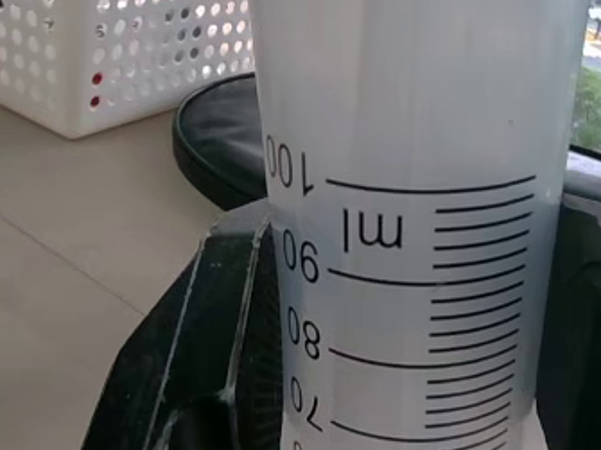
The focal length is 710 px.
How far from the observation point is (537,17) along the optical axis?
6.6 cm

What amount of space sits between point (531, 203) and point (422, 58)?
2.0 cm

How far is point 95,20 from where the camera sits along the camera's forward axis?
34.5 cm

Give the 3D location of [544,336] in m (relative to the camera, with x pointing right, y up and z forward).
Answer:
(0.029, -0.013, 0.084)

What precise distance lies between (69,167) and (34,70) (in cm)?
5.6

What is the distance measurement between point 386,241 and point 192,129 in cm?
30.5

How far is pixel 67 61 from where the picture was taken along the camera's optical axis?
14.05 inches

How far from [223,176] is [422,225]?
277 mm

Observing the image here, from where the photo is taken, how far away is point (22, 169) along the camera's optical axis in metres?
0.36

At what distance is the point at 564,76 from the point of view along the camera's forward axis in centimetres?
7.1

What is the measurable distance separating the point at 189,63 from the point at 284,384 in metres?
0.34

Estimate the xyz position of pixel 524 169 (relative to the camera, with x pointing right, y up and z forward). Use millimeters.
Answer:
(23, 6, 71)

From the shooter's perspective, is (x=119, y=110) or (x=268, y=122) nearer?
(x=268, y=122)

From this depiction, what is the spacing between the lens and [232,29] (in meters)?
0.42

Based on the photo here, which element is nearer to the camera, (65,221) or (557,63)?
(557,63)

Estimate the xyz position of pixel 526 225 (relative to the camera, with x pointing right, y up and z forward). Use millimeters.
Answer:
(24, 0, 74)

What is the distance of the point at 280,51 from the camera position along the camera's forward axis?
2.87 inches

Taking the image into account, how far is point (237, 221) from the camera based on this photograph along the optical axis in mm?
89

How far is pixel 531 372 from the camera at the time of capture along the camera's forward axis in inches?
3.32

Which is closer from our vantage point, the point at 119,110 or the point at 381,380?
the point at 381,380
